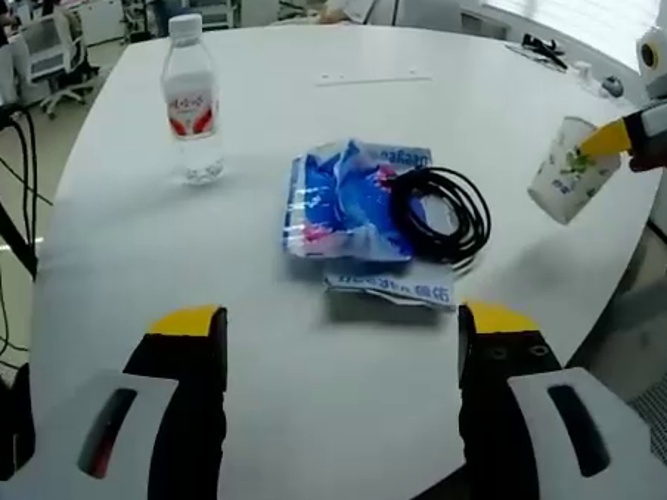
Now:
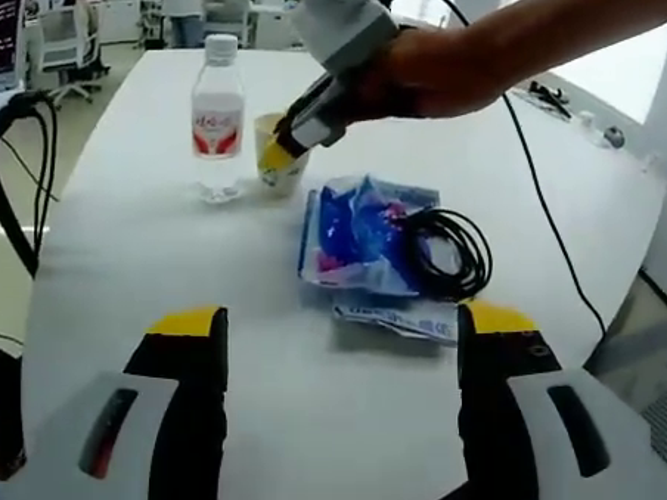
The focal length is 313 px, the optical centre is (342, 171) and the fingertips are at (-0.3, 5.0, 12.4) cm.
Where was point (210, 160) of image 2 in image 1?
[189, 141]
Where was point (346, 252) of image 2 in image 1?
[332, 220]
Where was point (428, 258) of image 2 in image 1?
[422, 220]
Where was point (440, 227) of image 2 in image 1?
[434, 186]
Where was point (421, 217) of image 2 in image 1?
[412, 177]
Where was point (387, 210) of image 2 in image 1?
[376, 172]
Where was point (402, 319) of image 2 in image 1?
[395, 286]
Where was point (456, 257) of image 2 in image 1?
[452, 216]
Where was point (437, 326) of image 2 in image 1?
[434, 291]
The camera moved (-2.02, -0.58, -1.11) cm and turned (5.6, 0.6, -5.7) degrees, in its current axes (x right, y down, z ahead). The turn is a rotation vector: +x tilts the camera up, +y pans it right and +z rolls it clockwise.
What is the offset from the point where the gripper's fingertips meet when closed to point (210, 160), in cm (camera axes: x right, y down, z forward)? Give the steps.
Same point in image 1: (189, 141)
Lens distortion: too large to triangulate
Depth: about 29.6 cm
Right of the camera: about -13.4 cm
Down from the camera: about -1.2 cm
Offset = (right, down, depth) - fingertips = (-13.4, -1.2, 29.6) - (-0.3, 5.0, 12.4) = (-13.1, -6.2, 17.2) cm
Between the fingers? no
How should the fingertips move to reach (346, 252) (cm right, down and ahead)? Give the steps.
Same point in image 1: (332, 220)
Lens distortion: small
With the camera's turn undone = (332, 220) rotated by (-5.6, -0.6, 5.7) degrees = (322, 250)
Disparity in x = 322 - 346 = -24 px
Pixels from centre = 322 - 342 = -20 px
Depth = (focal length * move right - pixels from centre * move ahead) / disparity = (313 * (-2.02) - (-20) * (-1.11)) / (-24) = (-632.26 - 22.2) / (-24) = -654.46 / (-24) = 27.3 cm
Right of the camera: about 0.3 cm
Down from the camera: about 7.2 cm
Offset = (right, down, depth) - fingertips = (0.3, 7.2, 27.3) - (-0.3, 5.0, 12.4) = (0.6, 2.2, 14.9) cm
Between the fingers? no
